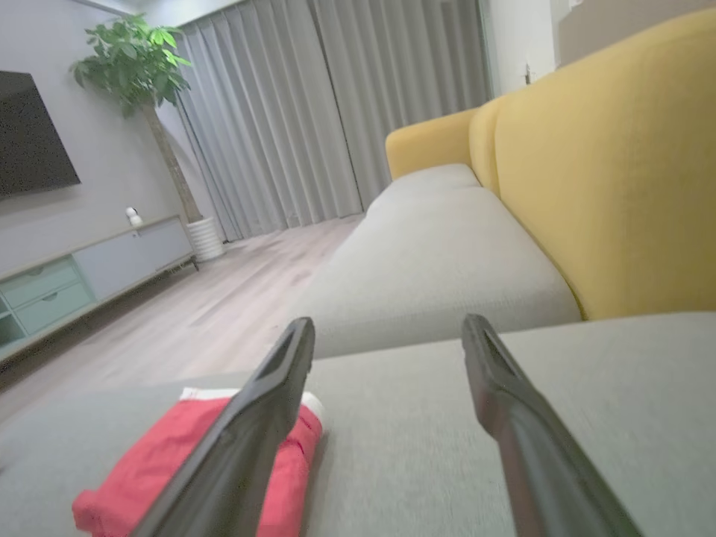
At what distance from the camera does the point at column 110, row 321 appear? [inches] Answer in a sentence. The z-distance from the camera to the point at column 110, row 321 is 97 inches.
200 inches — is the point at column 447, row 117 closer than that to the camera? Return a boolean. True
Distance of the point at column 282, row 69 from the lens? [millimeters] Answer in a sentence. From the lens, the point at column 282, row 69 is about 3692 millimeters away.
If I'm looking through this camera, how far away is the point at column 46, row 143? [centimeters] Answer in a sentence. Relative to the camera, the point at column 46, row 143 sits at a depth of 253 centimeters.
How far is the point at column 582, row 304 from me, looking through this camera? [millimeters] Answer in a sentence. In this image, the depth of the point at column 582, row 304 is roughly 598 millimeters.
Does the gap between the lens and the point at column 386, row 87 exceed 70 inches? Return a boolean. True
